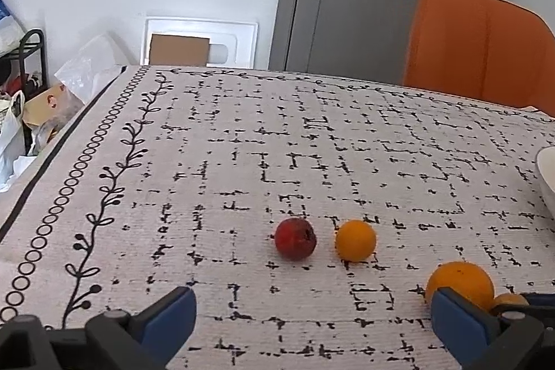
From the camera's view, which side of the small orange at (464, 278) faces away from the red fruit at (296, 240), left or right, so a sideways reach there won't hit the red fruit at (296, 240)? Right.
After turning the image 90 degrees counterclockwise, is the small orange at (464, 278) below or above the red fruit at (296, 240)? Above.
